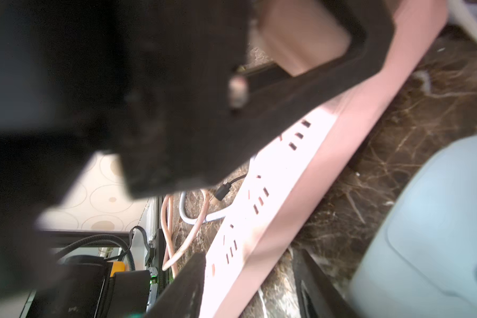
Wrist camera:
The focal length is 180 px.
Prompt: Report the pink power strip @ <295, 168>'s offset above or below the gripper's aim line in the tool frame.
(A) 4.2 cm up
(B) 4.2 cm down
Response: (A)

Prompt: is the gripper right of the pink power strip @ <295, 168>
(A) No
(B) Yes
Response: (A)

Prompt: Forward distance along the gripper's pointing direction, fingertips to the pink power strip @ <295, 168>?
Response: 1.8 cm.

